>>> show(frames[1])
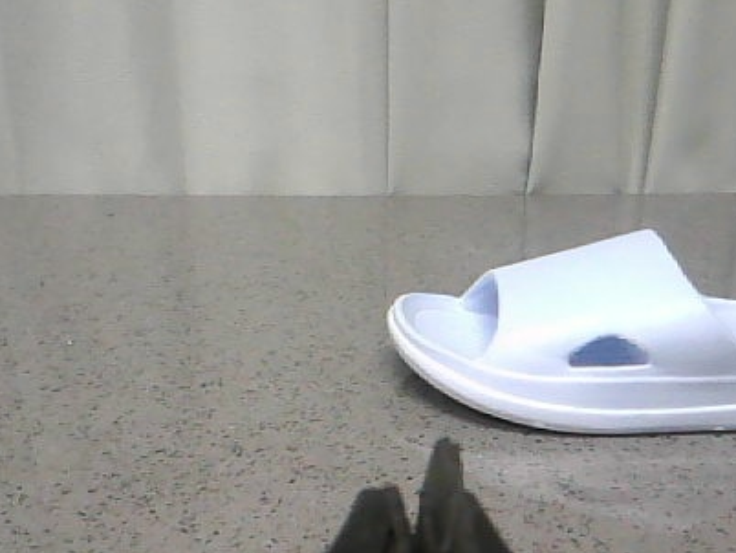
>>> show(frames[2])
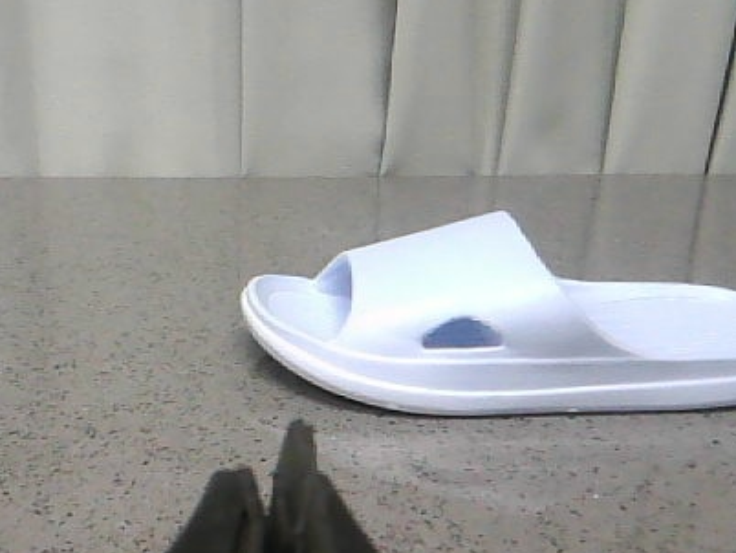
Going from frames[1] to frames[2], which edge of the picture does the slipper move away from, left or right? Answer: Right.
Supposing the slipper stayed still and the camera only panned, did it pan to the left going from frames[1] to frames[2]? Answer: No.
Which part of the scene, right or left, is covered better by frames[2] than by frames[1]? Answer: Right.
